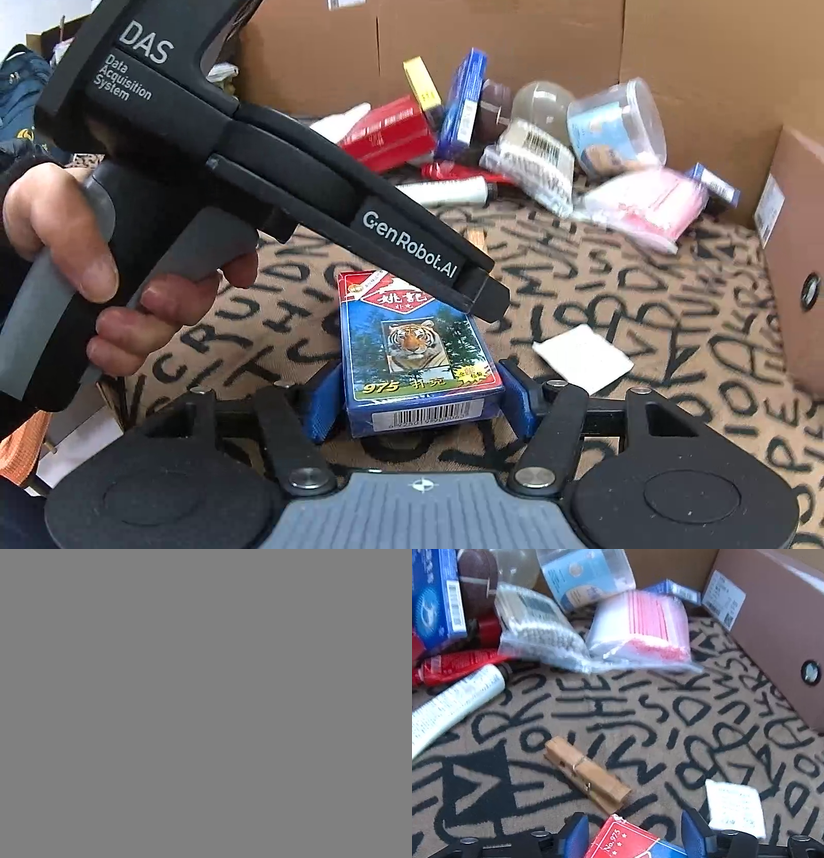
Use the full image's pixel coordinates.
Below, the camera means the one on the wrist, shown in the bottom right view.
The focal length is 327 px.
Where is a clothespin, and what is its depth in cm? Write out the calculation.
Pixel: (587, 774)
Edge pixels: (545, 744), (625, 806)
Apparent span = √((625 − 545)² + (806 − 744)²) = 101 px
Real span ≈ 6.2 cm
Depth = focal length × real span / apparent span = 327 × 6.2 / 101 = 20.1 cm
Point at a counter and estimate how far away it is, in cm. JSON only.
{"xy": [663, 717], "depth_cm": 25.3}
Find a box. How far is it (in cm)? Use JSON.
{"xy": [816, 630], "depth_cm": 26.5}
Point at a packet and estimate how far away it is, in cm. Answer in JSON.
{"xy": [735, 806], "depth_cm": 20.0}
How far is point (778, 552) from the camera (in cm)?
40.1
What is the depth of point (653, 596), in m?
0.328
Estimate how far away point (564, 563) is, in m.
0.272
